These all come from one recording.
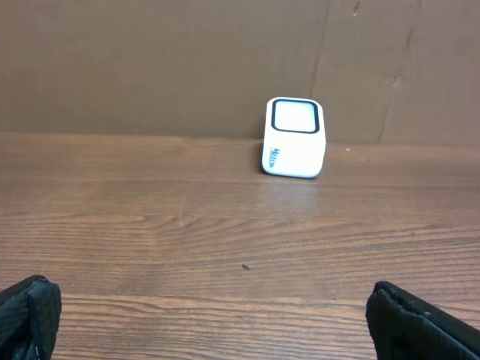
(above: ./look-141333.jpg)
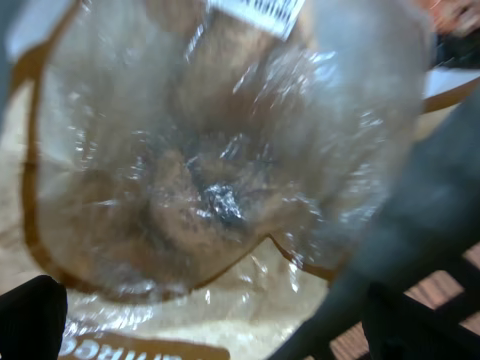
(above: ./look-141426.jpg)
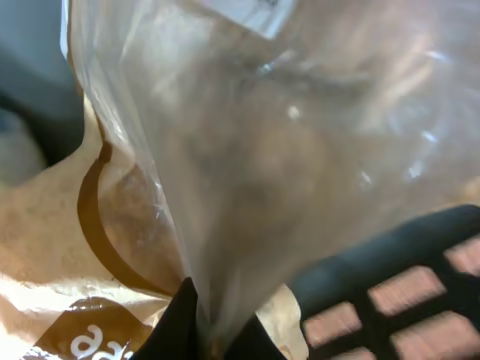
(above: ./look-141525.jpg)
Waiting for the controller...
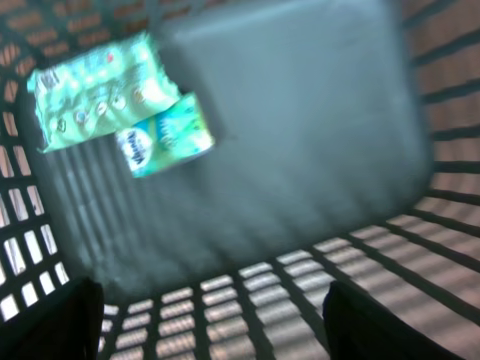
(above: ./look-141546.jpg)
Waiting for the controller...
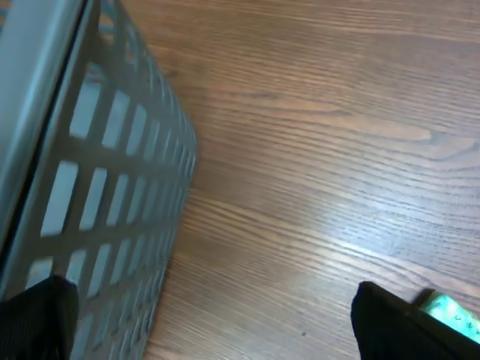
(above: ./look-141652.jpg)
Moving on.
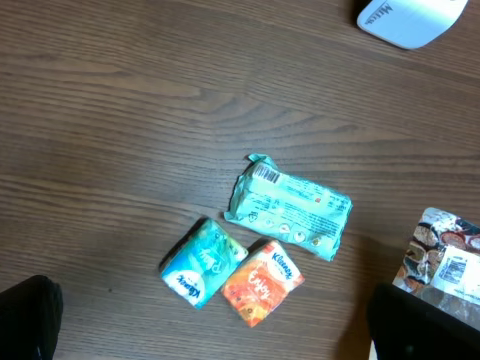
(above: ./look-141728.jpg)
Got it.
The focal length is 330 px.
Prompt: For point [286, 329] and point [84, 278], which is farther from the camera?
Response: Point [286, 329]

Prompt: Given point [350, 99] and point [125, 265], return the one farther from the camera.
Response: Point [350, 99]

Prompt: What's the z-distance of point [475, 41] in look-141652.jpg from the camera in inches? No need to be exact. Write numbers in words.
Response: Thirteen inches

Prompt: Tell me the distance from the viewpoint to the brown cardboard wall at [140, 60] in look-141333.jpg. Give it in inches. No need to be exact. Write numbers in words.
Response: Twenty-two inches

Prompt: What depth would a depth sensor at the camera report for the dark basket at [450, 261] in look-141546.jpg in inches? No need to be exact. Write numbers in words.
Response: Nine inches

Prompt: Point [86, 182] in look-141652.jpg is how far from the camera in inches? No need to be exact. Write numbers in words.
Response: Five inches

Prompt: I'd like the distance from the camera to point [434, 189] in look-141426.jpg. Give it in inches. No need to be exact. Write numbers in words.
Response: Six inches

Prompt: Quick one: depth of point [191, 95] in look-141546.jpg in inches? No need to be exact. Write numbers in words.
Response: Eleven inches

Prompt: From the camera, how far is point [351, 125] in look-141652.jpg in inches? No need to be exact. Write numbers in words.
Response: Thirteen inches

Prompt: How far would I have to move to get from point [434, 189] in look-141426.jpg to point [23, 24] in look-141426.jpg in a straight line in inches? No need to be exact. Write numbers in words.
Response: Seven inches

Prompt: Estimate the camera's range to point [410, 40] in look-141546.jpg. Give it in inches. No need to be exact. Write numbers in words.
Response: Twelve inches

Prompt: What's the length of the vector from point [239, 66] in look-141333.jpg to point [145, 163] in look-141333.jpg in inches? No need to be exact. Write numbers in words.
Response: Nine inches

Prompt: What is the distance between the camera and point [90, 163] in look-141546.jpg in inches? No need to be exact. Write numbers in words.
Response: Eleven inches

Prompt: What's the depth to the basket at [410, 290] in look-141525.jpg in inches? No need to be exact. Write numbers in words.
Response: Six inches

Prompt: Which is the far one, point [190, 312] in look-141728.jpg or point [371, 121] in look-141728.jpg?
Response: Point [371, 121] in look-141728.jpg

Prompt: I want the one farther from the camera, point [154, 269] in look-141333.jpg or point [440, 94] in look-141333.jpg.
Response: Point [440, 94] in look-141333.jpg

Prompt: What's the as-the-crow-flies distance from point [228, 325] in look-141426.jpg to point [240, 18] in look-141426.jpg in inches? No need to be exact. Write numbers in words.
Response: Four inches

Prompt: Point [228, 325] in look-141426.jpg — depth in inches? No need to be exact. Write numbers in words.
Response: Four inches

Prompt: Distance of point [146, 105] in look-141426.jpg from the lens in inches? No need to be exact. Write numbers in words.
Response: Four inches

